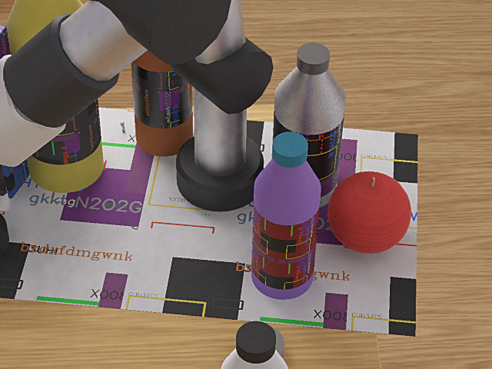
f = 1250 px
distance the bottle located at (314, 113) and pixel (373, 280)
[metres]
Close to 0.17 m.

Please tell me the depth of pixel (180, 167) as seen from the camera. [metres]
The depth is 1.23 m.

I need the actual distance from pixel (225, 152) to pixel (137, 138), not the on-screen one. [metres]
Straight line: 0.13 m.

